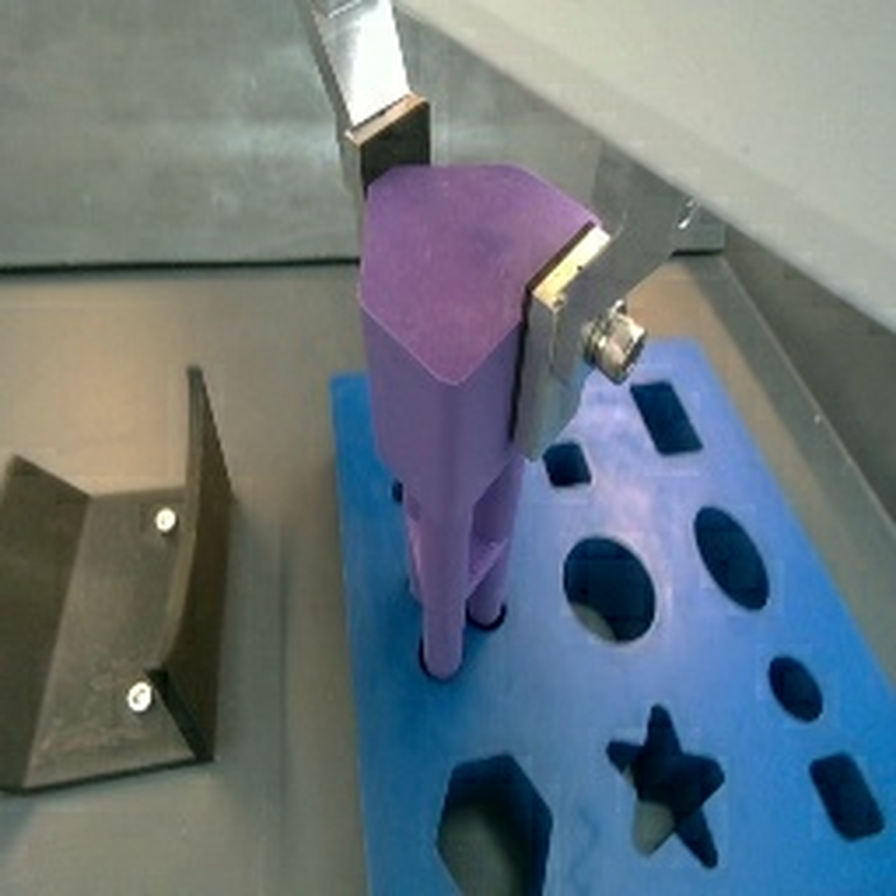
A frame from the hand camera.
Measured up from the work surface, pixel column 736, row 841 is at five centimetres.
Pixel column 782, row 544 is five centimetres above the work surface.
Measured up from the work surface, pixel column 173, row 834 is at zero centimetres.
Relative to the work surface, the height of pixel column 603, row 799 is five centimetres.
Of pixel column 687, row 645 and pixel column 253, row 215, pixel column 687, row 645 is higher.
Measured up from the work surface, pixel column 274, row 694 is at zero centimetres.
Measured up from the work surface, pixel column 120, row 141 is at five centimetres.
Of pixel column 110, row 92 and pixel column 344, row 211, pixel column 110, row 92 is higher.
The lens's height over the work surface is twenty-seven centimetres.
